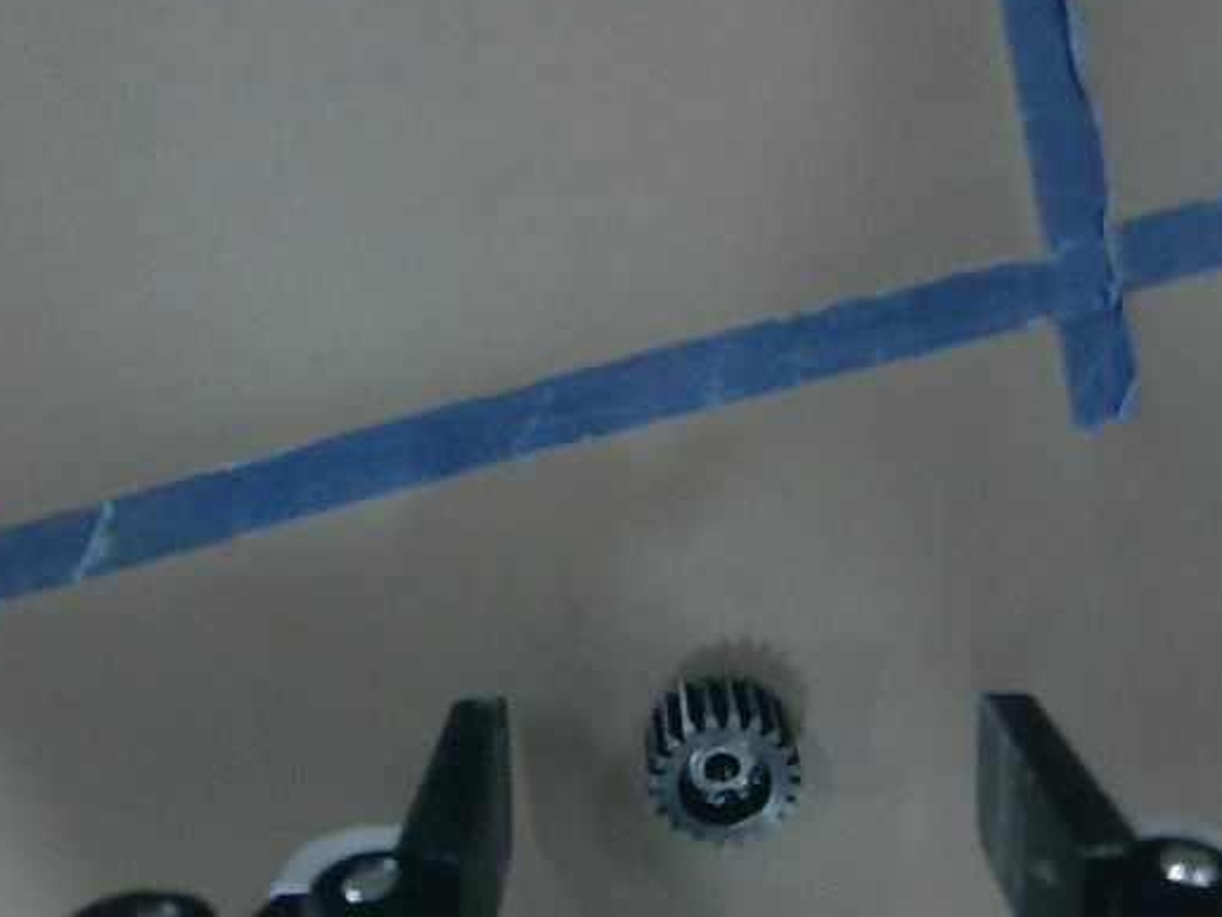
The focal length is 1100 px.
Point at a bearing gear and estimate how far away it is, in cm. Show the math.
Position in the image: (725, 764)
Endpoints: (706, 678), (736, 839)
Span in pixels = sqrt((736 - 706)**2 + (839 - 678)**2) = 164 px
True span ~ 2.5 cm
Distance = focal length * true span / span in pixels = 1100 * 2.5 / 164 = 16.8 cm
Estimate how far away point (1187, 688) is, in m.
0.17
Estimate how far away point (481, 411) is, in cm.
15.0
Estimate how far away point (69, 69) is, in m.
0.14
